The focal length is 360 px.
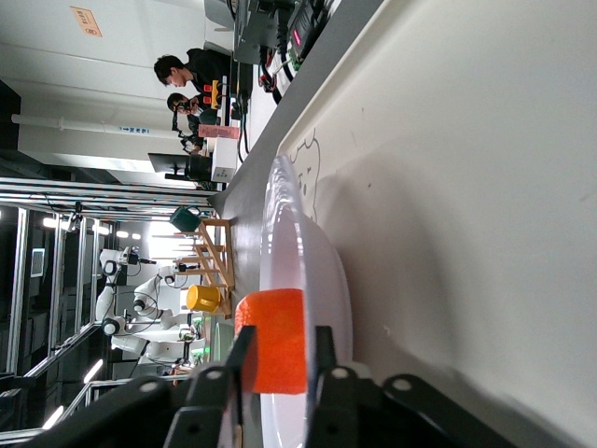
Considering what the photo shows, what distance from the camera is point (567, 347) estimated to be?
92 mm

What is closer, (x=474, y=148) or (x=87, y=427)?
(x=87, y=427)

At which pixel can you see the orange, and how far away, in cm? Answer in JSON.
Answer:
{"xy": [271, 340], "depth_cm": 19.8}

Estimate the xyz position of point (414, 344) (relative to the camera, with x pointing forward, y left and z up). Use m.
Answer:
(0.154, -0.049, -0.051)

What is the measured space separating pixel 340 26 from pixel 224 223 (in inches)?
35.05

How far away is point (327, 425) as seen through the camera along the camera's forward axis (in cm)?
8.9

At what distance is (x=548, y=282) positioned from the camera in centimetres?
9.8

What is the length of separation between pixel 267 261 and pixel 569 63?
0.833 feet

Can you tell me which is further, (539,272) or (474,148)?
(474,148)

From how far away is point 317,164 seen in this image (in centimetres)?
29.5

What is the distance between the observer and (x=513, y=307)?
0.354 ft

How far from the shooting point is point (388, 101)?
187 mm

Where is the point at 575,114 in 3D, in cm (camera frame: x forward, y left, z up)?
(9.3, -7.1, 2.9)

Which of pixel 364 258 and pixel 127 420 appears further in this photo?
pixel 364 258

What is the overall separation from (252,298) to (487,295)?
0.442 feet

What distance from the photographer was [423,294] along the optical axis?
0.151 metres

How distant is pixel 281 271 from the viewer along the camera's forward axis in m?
0.301

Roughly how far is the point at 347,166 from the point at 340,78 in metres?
0.059

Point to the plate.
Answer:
(298, 252)
